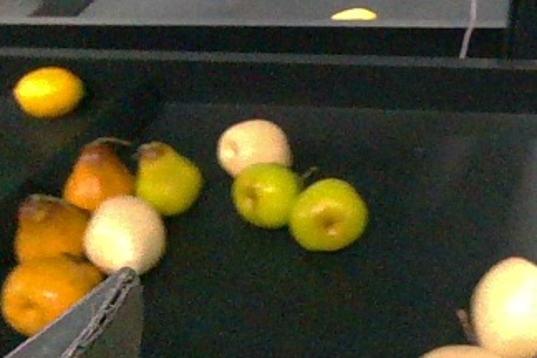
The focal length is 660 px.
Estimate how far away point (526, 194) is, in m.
0.773
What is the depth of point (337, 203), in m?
0.673
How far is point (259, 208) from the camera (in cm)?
70.3
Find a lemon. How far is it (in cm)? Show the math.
Location: (47, 91)
Edge pixels: (14, 91), (83, 91)
Size in pixels = 83 - 14 = 69 px
Actual size ~ 9.2 cm
Depth = focal length * actual size / size in pixels = 660 * 9.2 / 69 = 88.0 cm
